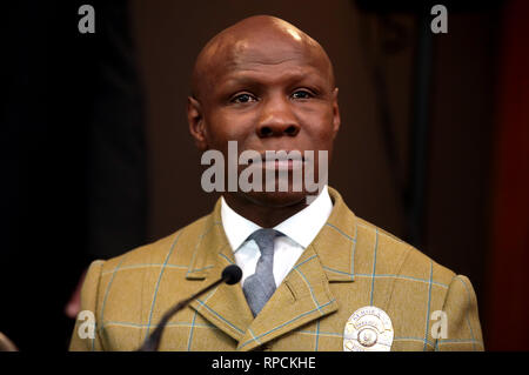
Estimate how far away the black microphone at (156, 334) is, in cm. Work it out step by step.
Edges: (136, 351), (238, 266)
Physical size across the line of sight ≈ 13.6 cm
Apparent size = √((238 - 136)² + (351 - 266)²) = 133 px
Focal length ≈ 3540 px
Distance = focal length · physical size / apparent size = 3540 · 13.6 / 133 = 362.0 cm
